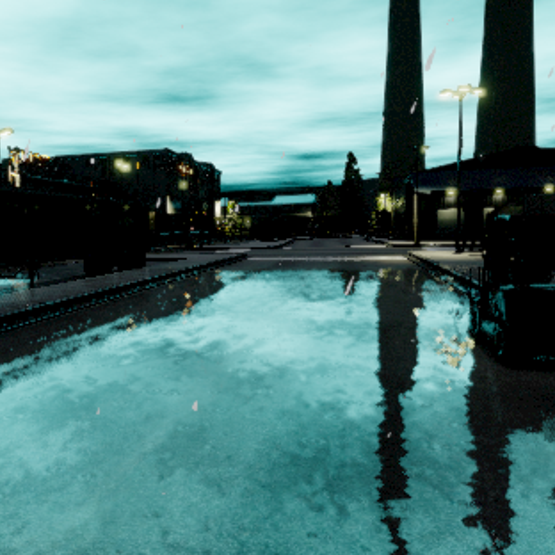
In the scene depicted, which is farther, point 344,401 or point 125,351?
point 125,351

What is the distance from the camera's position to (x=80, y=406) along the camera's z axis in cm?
664

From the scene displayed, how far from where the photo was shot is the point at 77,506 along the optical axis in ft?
13.8

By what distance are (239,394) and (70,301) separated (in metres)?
9.64

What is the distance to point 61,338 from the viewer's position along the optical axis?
10.9 m

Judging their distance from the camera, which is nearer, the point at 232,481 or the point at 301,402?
the point at 232,481

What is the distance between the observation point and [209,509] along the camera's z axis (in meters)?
4.25

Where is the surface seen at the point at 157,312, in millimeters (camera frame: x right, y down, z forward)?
(-3231, 959, 14616)

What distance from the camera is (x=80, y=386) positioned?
7491mm

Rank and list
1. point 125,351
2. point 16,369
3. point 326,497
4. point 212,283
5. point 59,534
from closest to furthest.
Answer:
1. point 59,534
2. point 326,497
3. point 16,369
4. point 125,351
5. point 212,283

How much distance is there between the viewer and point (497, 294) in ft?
31.5

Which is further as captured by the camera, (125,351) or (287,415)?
(125,351)

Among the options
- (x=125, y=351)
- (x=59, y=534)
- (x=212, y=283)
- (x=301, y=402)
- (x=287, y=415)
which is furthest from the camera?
(x=212, y=283)

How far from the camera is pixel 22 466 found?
486cm

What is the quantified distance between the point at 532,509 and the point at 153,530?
2798 millimetres

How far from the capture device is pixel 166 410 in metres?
6.59

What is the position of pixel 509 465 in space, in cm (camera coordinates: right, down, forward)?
(197, 167, 534)

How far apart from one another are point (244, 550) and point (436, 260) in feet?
94.3

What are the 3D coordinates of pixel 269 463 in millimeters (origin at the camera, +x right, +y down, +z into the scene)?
(-109, 1700, 5165)

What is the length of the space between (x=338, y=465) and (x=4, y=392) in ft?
15.2

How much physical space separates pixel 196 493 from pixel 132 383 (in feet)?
11.5

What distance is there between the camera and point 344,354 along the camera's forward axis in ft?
31.8

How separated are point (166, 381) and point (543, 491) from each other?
15.5 ft
